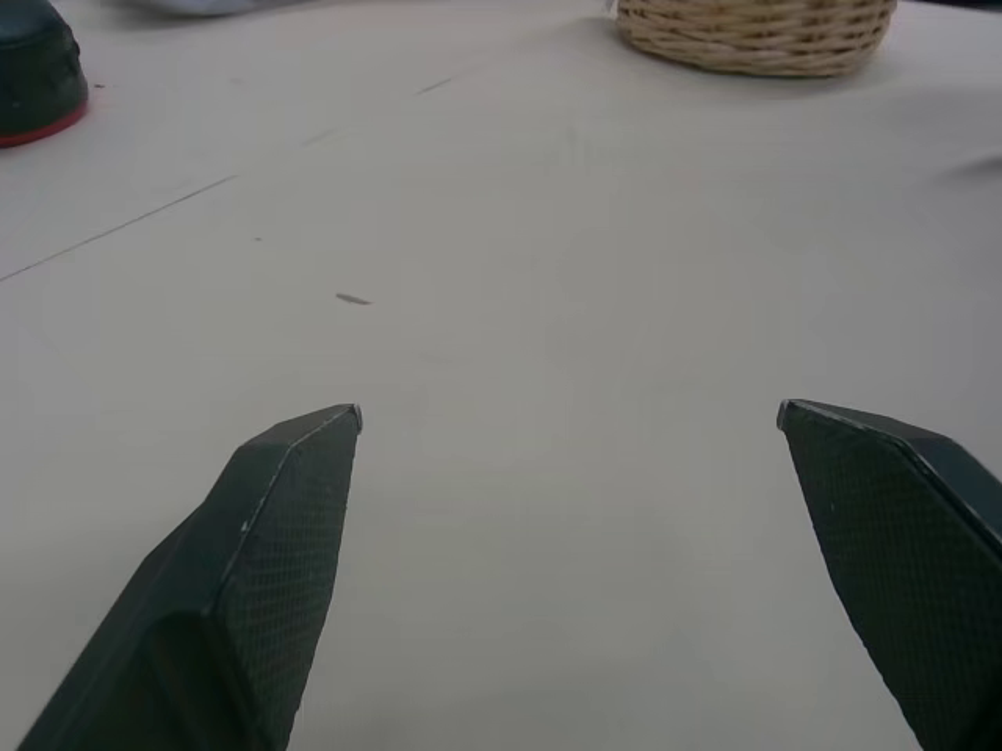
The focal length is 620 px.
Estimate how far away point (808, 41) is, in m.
0.384
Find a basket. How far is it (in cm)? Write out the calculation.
Pixel: (756, 33)
Opposite edges: (622, 39), (882, 39)
Apparent span = 882 − 622 = 260 px
Physical span ≈ 17.1 cm
Distance from the camera = focal length × physical span ÷ apparent span = 620 × 17.1 ÷ 260 = 40.8 cm
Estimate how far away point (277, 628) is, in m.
0.067
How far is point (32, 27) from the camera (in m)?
0.294
